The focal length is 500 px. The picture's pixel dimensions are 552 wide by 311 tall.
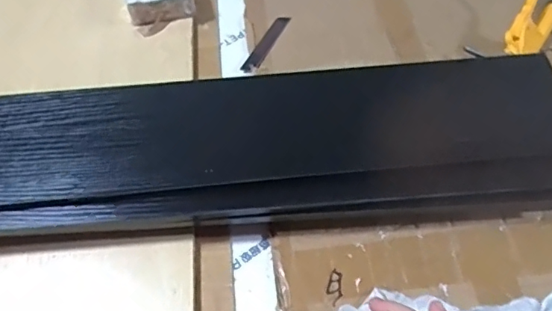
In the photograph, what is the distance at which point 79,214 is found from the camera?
1.516ft

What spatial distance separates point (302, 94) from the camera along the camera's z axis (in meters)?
0.48

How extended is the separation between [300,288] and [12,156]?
0.980 ft

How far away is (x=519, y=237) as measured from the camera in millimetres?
508

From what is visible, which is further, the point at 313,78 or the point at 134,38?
the point at 134,38

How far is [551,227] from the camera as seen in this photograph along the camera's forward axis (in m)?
0.51

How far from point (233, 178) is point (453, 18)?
1.241 ft

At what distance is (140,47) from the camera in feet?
1.98

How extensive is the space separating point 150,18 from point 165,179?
0.25 meters

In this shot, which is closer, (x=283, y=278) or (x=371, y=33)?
(x=283, y=278)

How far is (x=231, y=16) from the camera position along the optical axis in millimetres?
654

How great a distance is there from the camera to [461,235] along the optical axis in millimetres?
507

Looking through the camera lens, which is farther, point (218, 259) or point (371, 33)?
point (371, 33)

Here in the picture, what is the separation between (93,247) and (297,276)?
199mm

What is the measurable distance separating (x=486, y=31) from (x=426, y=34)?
0.249 ft

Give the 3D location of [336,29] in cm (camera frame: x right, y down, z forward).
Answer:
(7.7, -15.8, 63.0)

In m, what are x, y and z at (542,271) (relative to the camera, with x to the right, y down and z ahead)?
(0.262, 0.113, 0.492)

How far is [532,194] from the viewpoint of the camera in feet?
1.58

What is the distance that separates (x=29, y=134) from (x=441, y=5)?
0.51 m

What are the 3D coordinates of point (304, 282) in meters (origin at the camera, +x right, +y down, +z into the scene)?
(0.028, 0.122, 0.480)

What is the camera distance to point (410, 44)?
630mm
